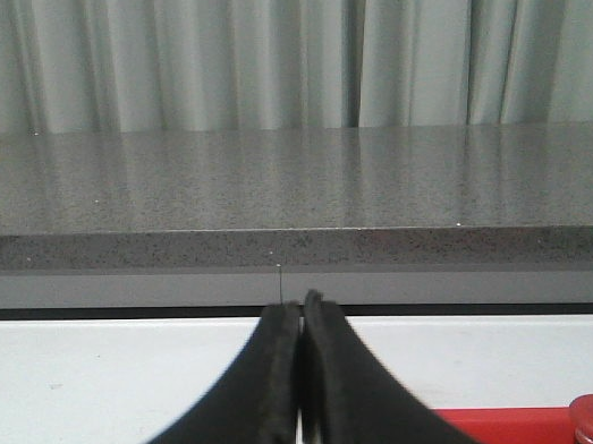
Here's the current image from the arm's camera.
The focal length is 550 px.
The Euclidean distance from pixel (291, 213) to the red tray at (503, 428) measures 308 mm.
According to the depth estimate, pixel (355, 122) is 1110 mm from the camera.
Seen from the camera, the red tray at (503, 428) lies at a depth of 374 mm.
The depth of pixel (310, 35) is 1041 mm.
